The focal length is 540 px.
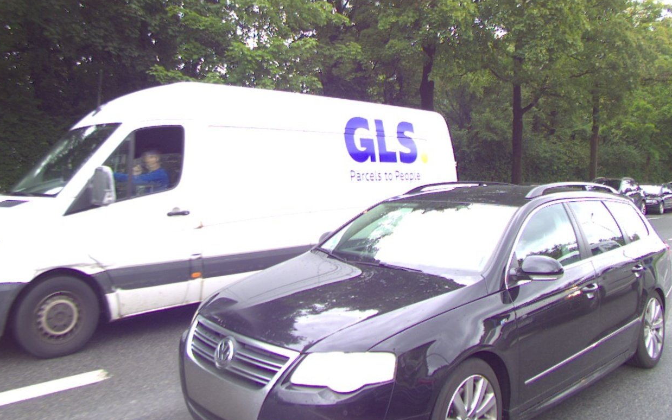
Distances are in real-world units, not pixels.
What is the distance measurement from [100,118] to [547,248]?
452cm

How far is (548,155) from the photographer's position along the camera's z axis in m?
35.7

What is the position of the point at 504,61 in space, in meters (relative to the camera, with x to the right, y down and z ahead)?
(7.11, -6.12, 23.23)

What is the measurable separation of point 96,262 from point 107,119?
156cm

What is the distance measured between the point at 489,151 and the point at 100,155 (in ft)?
93.4

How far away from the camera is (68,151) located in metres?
6.09

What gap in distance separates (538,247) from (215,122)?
3.40 m

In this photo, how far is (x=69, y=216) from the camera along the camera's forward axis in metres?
4.59

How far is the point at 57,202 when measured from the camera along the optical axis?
14.9 ft

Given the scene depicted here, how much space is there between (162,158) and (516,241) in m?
3.51

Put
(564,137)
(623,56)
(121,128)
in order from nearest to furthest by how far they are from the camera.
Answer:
(121,128)
(623,56)
(564,137)

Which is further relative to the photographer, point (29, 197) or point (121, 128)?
point (121, 128)

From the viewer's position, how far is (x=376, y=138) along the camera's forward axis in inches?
295

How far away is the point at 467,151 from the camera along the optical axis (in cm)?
3080

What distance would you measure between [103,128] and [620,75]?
2375 centimetres

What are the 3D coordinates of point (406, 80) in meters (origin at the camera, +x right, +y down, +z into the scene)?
(3.78, -6.80, 29.23)

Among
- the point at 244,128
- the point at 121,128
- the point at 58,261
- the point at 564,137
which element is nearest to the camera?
the point at 58,261

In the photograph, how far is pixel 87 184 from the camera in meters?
4.71

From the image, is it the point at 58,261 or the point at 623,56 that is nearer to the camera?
the point at 58,261

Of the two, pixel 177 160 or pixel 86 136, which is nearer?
pixel 177 160

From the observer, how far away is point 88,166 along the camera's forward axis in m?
4.81

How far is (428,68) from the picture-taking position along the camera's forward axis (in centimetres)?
1803

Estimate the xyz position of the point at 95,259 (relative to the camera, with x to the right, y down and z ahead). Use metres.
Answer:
(-2.16, 0.42, 4.70)
